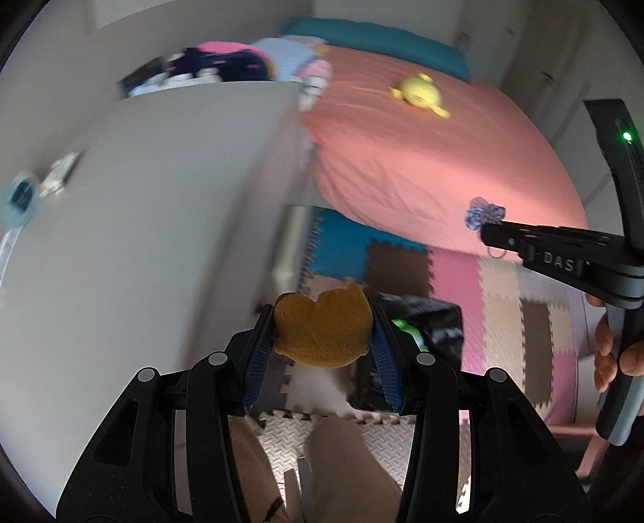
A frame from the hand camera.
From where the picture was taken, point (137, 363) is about 13.4 cm away.
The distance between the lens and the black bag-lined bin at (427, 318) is 74.6 cm.
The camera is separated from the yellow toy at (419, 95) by 82.1 cm.
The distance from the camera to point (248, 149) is 24.2 cm.
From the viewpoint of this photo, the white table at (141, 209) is 19.6 cm away.
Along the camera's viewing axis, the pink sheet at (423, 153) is 73.7 cm out.
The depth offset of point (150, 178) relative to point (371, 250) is -85.0 cm.
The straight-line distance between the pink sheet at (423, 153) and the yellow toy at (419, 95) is 34.7 cm.
